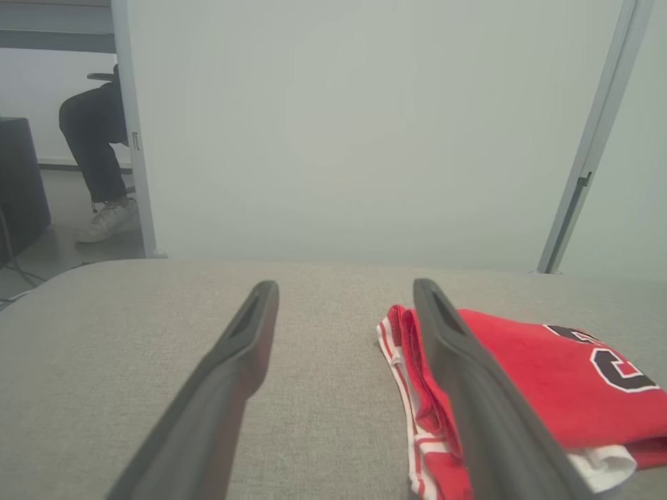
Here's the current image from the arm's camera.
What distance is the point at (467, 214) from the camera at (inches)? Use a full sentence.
The depth of the point at (467, 214) is 31.9 in.
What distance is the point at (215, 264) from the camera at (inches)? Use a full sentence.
The depth of the point at (215, 264) is 19.2 in.
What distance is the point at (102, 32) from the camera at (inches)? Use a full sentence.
The depth of the point at (102, 32) is 27.9 in.
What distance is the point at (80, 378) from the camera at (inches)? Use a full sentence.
The depth of the point at (80, 378) is 10.8 in.
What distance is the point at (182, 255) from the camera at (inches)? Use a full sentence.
The depth of the point at (182, 255) is 33.3 in.
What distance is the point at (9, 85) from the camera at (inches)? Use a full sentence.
The depth of the point at (9, 85) is 93.3 in.
